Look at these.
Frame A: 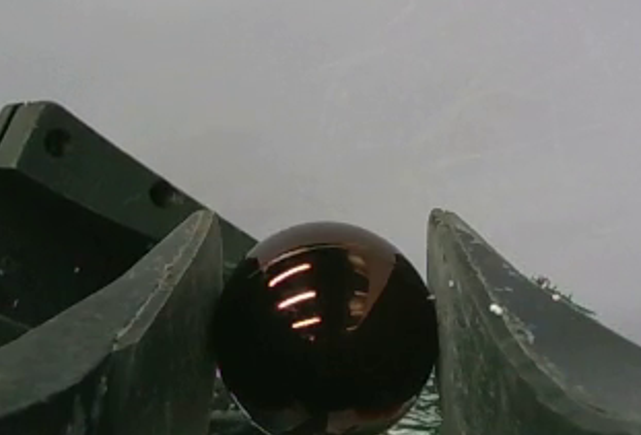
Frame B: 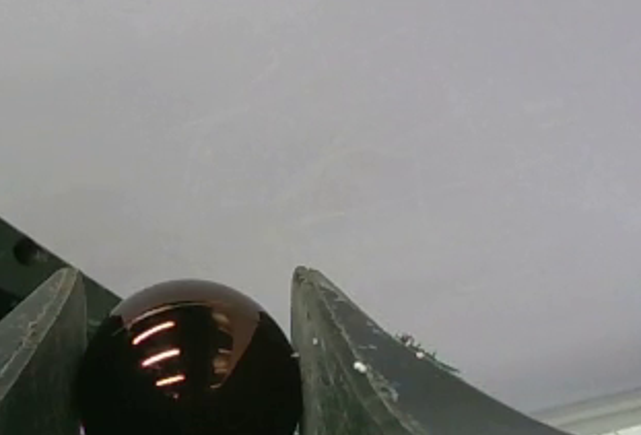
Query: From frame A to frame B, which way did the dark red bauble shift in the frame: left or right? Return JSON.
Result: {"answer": "left"}
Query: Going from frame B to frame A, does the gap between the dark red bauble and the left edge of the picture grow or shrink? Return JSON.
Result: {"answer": "grow"}
